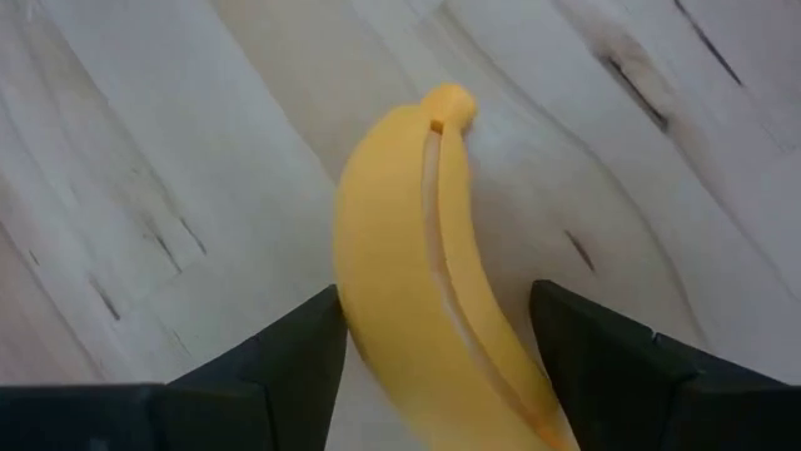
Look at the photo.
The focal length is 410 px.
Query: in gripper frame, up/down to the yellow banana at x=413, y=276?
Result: The vertical component of the yellow banana at x=413, y=276's offset from the gripper axis, in the wrist image, is 0.016 m up.
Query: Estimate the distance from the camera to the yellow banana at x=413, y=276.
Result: The z-distance from the camera to the yellow banana at x=413, y=276 is 0.086 m.
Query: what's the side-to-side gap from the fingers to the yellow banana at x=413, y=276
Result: In the left-right direction, the yellow banana at x=413, y=276 is displaced from the claw by 0.008 m to the left.
